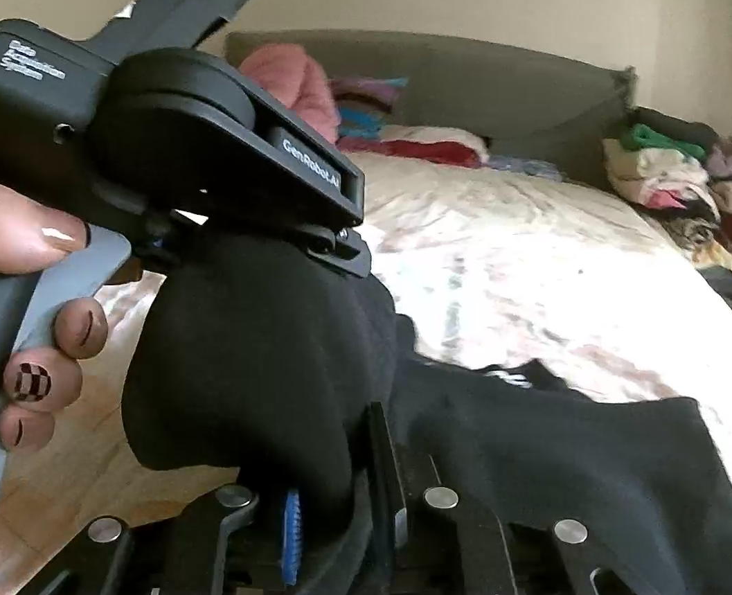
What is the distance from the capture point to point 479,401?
29.6cm

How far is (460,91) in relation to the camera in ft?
5.894

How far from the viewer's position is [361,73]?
72.75 inches

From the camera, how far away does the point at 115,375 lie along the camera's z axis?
289 millimetres

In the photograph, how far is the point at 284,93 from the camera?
1.585 meters

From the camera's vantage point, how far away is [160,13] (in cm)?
6.7

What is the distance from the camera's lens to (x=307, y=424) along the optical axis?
0.284ft

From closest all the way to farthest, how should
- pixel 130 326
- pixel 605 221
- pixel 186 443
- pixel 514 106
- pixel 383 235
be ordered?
pixel 186 443 → pixel 130 326 → pixel 383 235 → pixel 605 221 → pixel 514 106

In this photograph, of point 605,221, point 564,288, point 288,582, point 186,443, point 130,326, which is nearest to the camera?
point 288,582

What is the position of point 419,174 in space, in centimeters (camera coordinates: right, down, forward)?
(17.7, -40.1, 134.4)

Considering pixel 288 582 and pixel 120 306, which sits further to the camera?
pixel 120 306

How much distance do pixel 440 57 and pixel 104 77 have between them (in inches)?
82.52

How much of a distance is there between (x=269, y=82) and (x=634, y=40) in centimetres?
188.9

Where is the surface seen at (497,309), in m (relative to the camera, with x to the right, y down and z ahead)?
(0.150, 0.013, 0.469)

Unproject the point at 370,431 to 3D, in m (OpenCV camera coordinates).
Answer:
(0.001, 0.033, 0.101)

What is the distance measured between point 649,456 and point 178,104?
0.324 metres

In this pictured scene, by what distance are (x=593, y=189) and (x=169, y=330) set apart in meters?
1.836

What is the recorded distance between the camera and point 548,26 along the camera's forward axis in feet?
5.666

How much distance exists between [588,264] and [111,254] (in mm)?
770

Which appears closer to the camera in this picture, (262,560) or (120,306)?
(262,560)

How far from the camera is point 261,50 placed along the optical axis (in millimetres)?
1724

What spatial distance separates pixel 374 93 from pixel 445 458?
180.9cm
